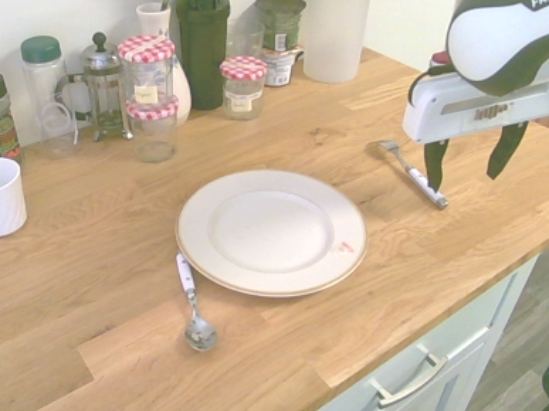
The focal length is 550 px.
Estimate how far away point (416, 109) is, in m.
0.646
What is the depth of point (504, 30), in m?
0.461
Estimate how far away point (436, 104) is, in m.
0.640
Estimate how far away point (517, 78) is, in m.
0.476
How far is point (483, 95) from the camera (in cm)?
64.9
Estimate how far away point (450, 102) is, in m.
0.646
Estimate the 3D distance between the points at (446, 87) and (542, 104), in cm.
14.1
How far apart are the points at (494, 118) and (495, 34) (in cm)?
23.2
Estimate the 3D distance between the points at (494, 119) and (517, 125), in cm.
4.6
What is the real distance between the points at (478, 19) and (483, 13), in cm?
0.6
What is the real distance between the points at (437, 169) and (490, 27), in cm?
27.6
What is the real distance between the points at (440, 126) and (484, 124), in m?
0.059
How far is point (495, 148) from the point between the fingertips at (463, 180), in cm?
5.8
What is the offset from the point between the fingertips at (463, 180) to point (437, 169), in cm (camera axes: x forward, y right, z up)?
-3.9, -5.1, 1.4
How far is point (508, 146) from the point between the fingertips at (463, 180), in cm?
7.1
